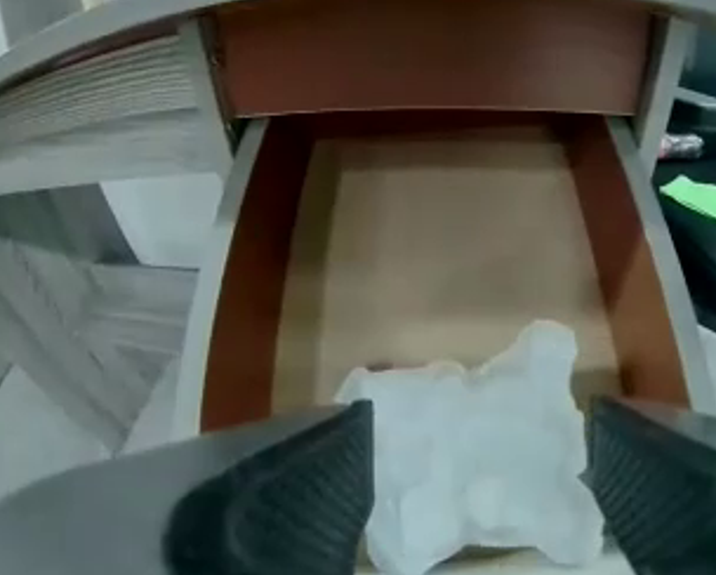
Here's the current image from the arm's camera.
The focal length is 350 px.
How far back from the lens is the spot at (672, 203) (mm)? Answer: 367
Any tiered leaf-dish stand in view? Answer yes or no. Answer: No
The open brown desk drawer at (432, 220) closer than 400 millimetres to the lens? Answer yes or no. It may not be in the frame, in which case answer "unknown". Answer: Yes
